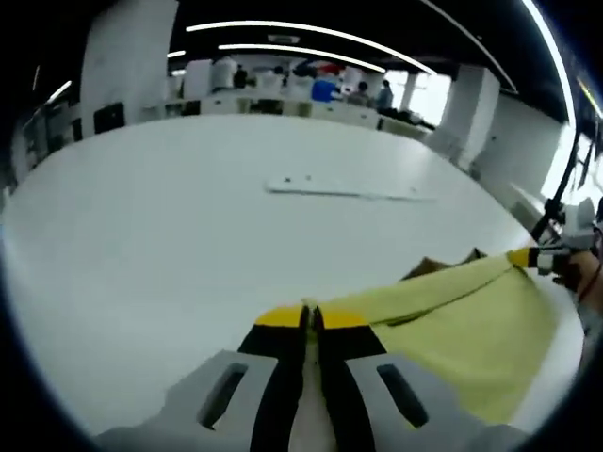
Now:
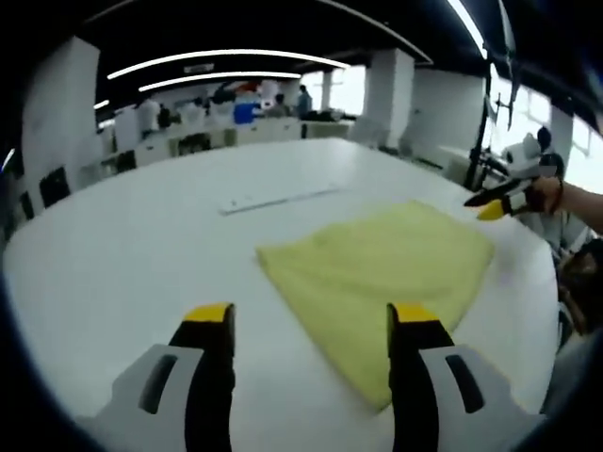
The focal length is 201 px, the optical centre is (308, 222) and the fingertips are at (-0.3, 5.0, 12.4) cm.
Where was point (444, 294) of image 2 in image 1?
[505, 390]
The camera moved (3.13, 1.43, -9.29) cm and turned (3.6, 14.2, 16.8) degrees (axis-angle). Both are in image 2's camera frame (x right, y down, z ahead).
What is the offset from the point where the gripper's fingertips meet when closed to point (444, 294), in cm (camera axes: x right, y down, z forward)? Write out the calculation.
Match in image 1: (505, 390)
Lens distortion: too large to triangulate
Depth ~ 19.5 cm
Right of the camera ~ 16.8 cm
Down from the camera ~ 8.9 cm
From the fingertips = (right, down, depth) - fingertips = (16.8, 8.9, 19.5) - (-0.3, 5.0, 12.4) = (17.1, 3.9, 7.1) cm
Between the fingers? no
